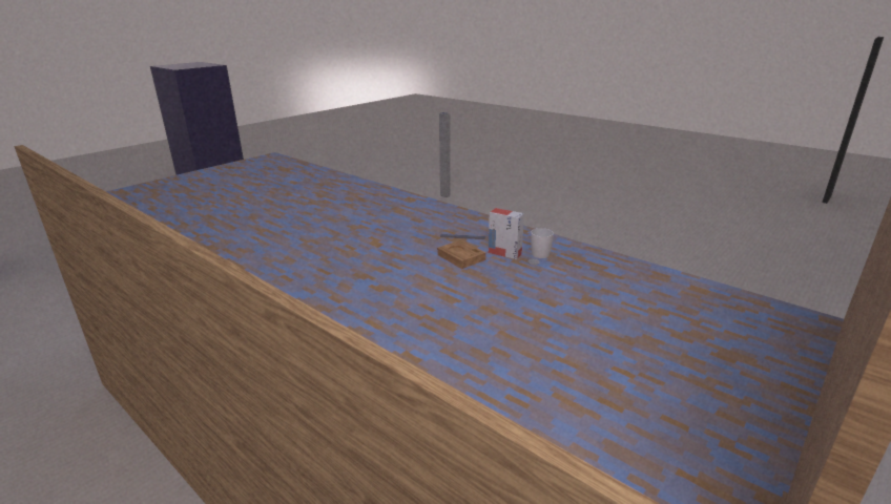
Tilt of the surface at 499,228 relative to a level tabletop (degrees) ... 90°
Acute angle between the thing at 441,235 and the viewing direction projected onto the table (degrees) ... 82°
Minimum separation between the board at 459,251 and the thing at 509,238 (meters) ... 0.029 m
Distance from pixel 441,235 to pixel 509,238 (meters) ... 0.193 m
